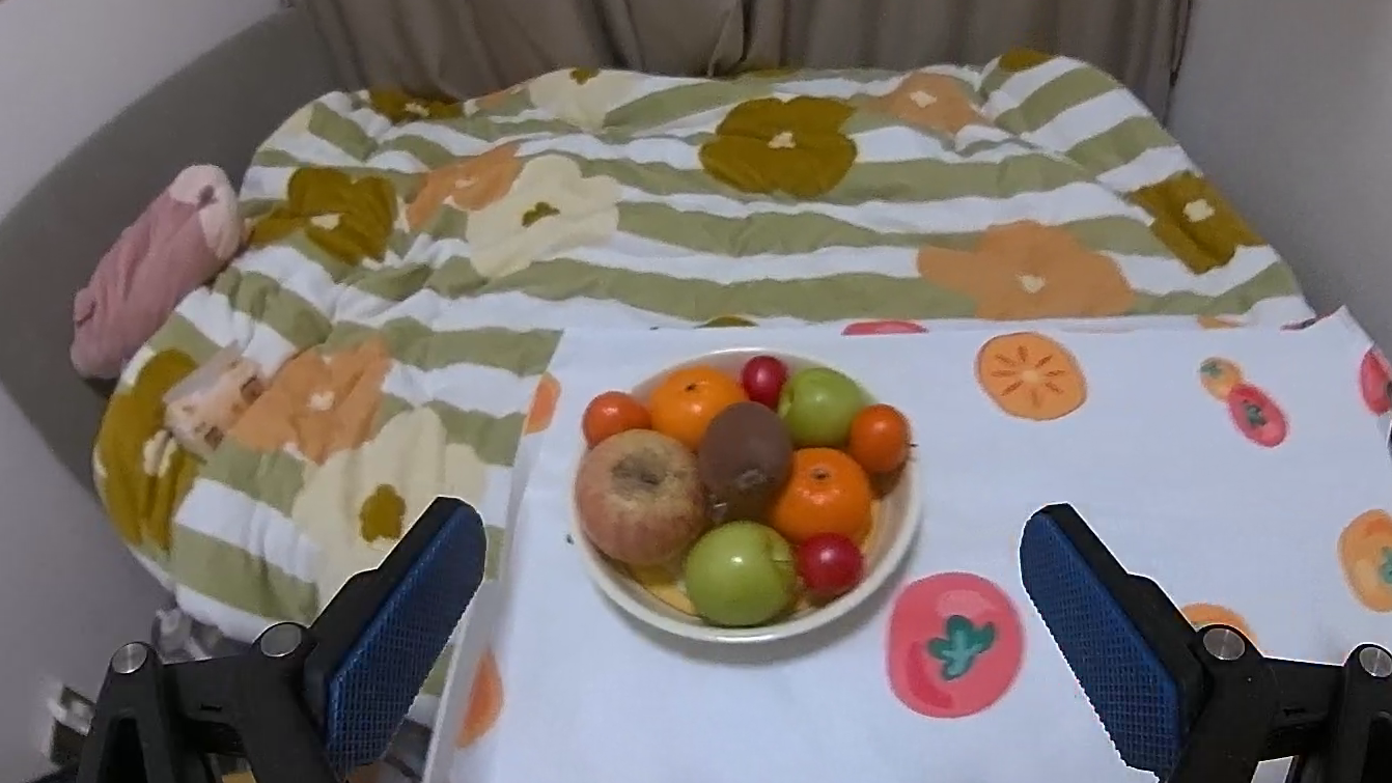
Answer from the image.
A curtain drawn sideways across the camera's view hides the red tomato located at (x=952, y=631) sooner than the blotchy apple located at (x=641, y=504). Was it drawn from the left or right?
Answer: right
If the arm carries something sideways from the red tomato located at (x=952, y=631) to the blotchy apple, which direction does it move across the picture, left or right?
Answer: left
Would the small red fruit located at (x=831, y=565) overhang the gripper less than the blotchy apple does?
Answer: yes
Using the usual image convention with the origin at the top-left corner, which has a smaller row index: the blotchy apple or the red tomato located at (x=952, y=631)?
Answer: the blotchy apple
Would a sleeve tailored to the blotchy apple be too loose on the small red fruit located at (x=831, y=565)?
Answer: yes
